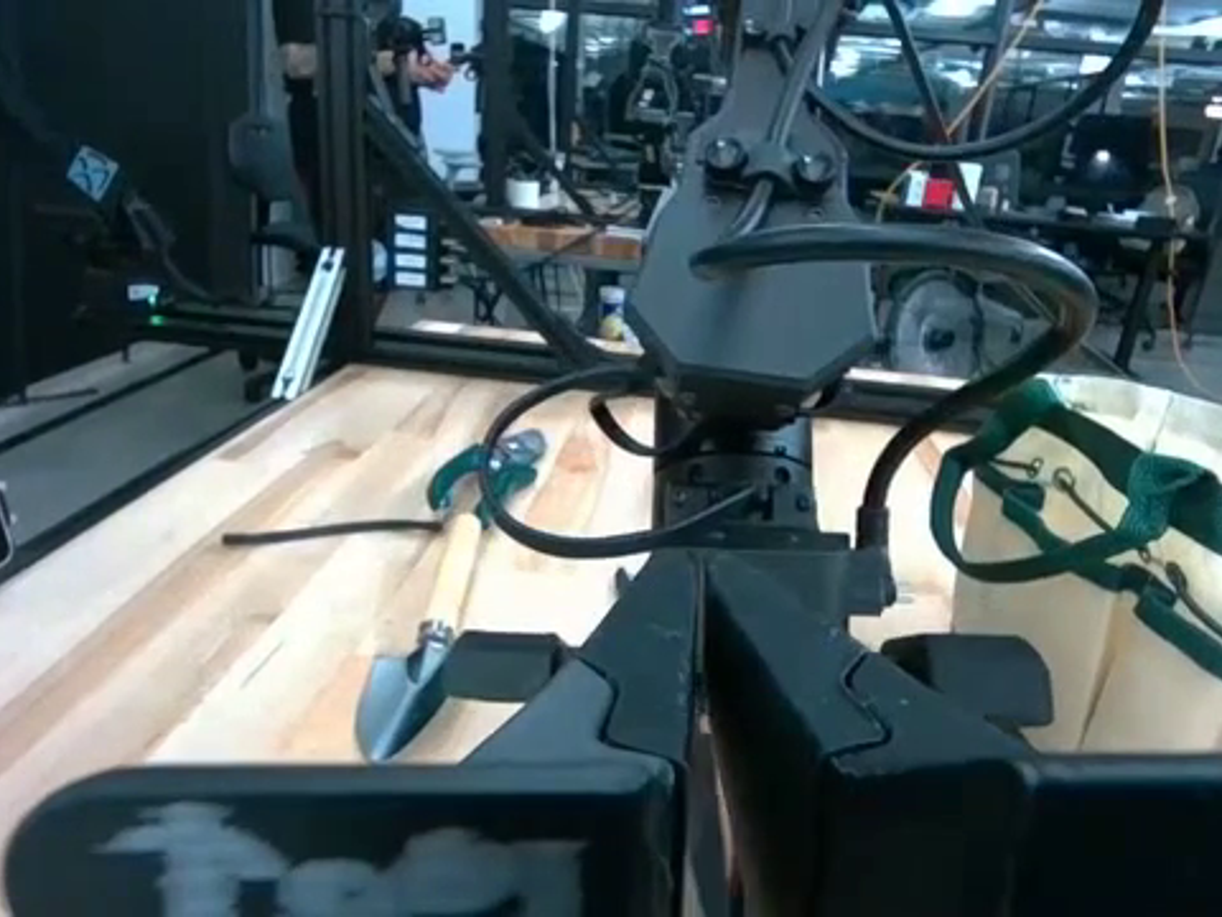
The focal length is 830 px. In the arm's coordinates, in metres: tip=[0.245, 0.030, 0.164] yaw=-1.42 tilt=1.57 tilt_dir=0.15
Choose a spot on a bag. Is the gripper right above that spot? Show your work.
Bag: at (1200, 661)
Spot straight below the gripper: below the image
Error right in the image ≈ 0.171 m
Error up in the image ≈ 0.122 m
Image right, in the arm's axes = (cos(yaw), sin(yaw)) = (cos(-1.42), sin(-1.42)) = (0.150, -0.989)
Image up, in the arm's axes = (-sin(yaw), cos(yaw)) = (0.989, 0.150)
Move = error right × image right + error up × image up = 0.171 × (0.150, -0.989) + 0.122 × (0.989, 0.150) = (0.146, -0.151) m
Goal = tip + move = (0.245, 0.030) + (0.146, -0.151) = (0.391, -0.121) m
Length of the move = √(0.146² + (-0.151)²) = 0.210 m
Lined up (within 0.02 m)? 0.210 ≥ 0.02, so no
